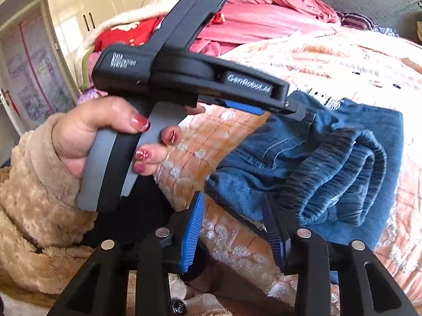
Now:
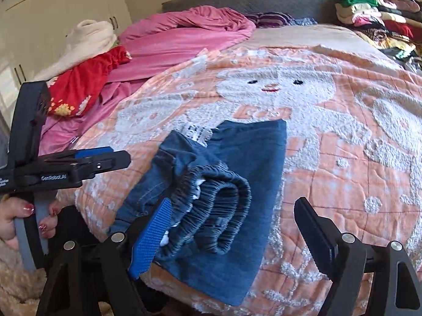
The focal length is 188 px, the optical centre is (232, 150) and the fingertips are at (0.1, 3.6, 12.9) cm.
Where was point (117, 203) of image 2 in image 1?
[209, 152]
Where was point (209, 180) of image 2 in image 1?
[359, 144]
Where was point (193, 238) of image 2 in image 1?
[337, 202]
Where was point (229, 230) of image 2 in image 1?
[366, 201]
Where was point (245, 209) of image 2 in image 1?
[380, 183]
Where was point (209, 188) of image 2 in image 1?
[360, 152]
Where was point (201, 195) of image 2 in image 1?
[350, 157]
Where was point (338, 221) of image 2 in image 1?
out of view
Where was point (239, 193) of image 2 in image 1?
[374, 167]
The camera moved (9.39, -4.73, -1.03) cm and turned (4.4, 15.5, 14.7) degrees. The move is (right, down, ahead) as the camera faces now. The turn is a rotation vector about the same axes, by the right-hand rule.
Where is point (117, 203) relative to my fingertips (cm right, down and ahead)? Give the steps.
Same point in image 1: (209, 152)
Lens distortion: too large to triangulate
Estimated depth ≈ 26.1 cm
Right of the camera ≈ -19.3 cm
Down from the camera ≈ 8.8 cm
From the fingertips = (right, down, depth) − fingertips = (-19.3, 8.8, 26.1) − (0.1, 3.6, 12.9) = (-19.4, 5.2, 13.2) cm
Would the fingertips close on that exact spot? no
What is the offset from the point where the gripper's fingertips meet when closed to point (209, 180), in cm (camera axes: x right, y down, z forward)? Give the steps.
Same point in image 1: (359, 144)
Lens distortion: too large to triangulate
Estimated depth ≈ 18.0 cm
Right of the camera = (x − centre x) × depth / focal length = (209 − 232) × 18.0 / 188 = -2.2 cm
Down from the camera = (y − centre y) × depth / focal length = (180 − 150) × 18.0 / 188 = 2.9 cm
From the fingertips = (right, down, depth) − fingertips = (-2.2, 2.9, 18.0) − (0.1, 3.6, 12.9) = (-2.3, -0.7, 5.1) cm
Would the fingertips close on that exact spot? no
